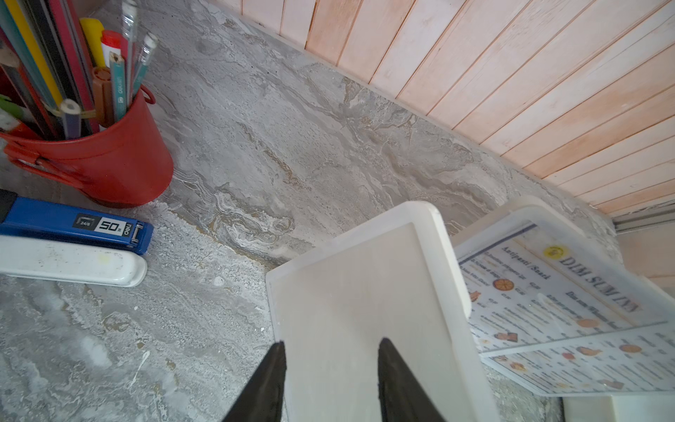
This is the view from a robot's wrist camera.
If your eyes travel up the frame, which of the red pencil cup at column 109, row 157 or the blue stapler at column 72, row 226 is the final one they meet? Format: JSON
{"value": "the red pencil cup"}
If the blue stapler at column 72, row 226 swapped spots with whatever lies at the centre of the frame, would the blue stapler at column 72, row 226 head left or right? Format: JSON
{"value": "right"}
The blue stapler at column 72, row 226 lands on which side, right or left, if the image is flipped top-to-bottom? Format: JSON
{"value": "left"}
